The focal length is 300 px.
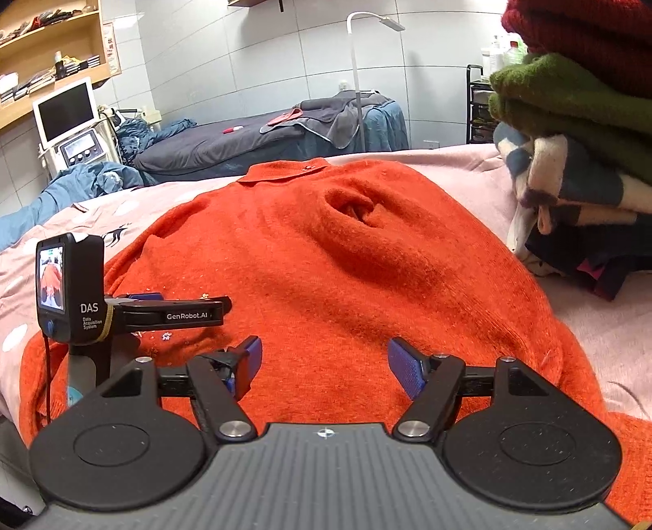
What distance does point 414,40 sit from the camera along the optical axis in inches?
45.05

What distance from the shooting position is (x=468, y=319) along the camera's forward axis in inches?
7.41

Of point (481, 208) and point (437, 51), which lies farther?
point (437, 51)

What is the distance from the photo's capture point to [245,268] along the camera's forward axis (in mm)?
324

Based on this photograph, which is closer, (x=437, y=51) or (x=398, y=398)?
(x=398, y=398)

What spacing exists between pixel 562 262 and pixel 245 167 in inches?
47.23

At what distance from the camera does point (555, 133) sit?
0.14 meters

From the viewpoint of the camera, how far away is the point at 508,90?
0.482 ft

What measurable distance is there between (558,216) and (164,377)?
0.23 m

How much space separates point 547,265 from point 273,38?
6.494 ft

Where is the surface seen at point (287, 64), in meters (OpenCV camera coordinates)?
(-0.266, -1.289, 1.521)

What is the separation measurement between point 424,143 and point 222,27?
5.278 ft

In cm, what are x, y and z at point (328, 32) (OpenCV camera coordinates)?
(-1.6, -135.0, 129.0)

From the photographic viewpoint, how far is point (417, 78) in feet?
4.18

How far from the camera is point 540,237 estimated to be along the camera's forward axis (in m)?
0.19

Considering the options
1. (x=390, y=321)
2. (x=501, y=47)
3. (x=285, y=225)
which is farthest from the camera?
(x=501, y=47)

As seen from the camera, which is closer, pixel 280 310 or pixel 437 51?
pixel 280 310

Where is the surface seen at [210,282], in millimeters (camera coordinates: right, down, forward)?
(-138, 8, 326)

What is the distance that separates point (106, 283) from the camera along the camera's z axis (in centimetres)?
35.3

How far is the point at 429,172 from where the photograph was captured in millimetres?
457

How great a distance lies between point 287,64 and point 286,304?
72.15 inches

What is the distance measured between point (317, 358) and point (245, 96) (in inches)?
83.66

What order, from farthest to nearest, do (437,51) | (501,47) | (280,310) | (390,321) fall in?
1. (437,51)
2. (501,47)
3. (280,310)
4. (390,321)
